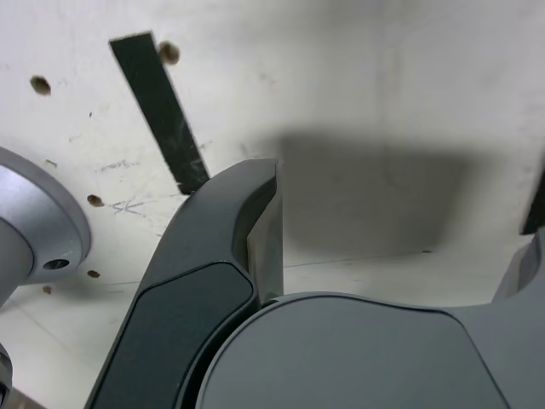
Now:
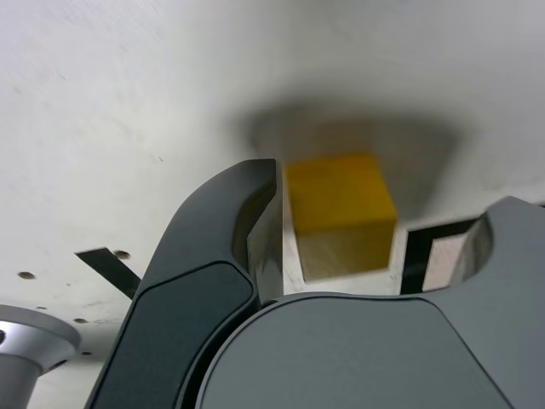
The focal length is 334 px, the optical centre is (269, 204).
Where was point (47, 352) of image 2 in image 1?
[47, 240]
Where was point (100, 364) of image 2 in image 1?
[107, 303]
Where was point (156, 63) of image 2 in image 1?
out of view
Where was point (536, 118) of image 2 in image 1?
out of view
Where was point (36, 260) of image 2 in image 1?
[57, 52]
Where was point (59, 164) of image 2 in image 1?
out of view
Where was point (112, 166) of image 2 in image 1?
out of view
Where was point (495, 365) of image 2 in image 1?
on the gripper
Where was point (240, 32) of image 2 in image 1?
out of view
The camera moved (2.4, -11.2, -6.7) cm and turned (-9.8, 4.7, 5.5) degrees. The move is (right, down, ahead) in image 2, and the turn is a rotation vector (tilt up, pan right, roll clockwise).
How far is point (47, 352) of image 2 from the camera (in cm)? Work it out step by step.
Same point in image 1: (47, 240)
Lens distortion: small
Corrected for the turn = (47, 240) rotated by (9.8, -4.7, -5.5) degrees = (10, 207)
Shift in y = 207 - 352 = -145 px
Pixels from centre = 207 - 204 = 3 px
Depth = (focal length * move down - pixels from centre * move ahead) / shift = (334 * (-11.2) - 3 * (-6.7)) / (-145) = (-3740.8 - (-20.1)) / (-145) = -3720.7 / (-145) = 25.7 cm
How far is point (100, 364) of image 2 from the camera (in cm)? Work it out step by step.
Same point in image 1: (107, 303)
Lens distortion: small
Corrected for the turn = (107, 303) rotated by (9.8, -4.7, -5.5) degrees = (87, 262)
Shift in y = 262 - 364 = -102 px
Pixels from centre = 262 - 204 = 58 px
Depth = (focal length * move down - pixels from centre * move ahead) / shift = (334 * (-11.2) - 58 * (-6.7)) / (-102) = (-3740.8 - (-388.6)) / (-102) = -3352.2 / (-102) = 32.9 cm
